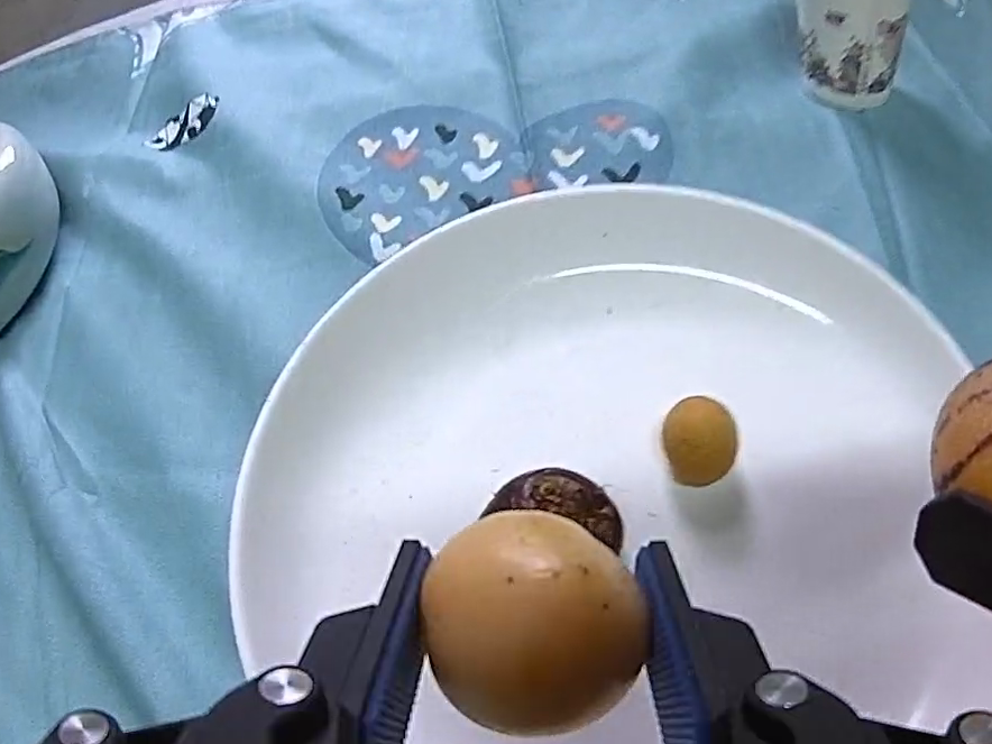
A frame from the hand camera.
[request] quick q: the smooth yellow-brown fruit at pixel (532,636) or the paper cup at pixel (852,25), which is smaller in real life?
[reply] smooth yellow-brown fruit
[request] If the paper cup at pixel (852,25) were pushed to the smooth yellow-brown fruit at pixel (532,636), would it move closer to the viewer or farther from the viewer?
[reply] closer
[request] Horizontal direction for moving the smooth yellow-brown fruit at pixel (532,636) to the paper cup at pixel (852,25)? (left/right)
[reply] right
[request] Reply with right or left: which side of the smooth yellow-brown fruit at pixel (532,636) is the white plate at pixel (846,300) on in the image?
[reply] right
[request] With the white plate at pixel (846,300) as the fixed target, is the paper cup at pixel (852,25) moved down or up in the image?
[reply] down
